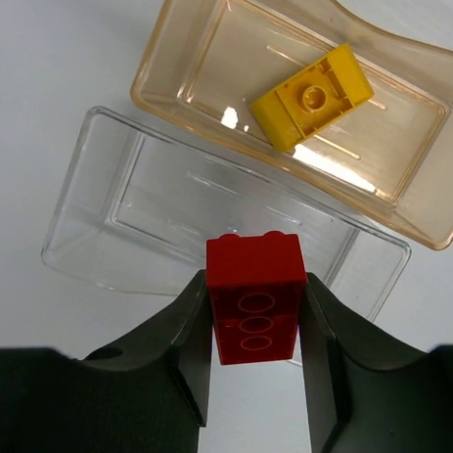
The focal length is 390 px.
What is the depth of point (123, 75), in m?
0.219
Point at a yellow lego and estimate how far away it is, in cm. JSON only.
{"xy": [330, 86], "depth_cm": 20.4}
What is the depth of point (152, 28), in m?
0.213
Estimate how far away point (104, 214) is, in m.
0.239
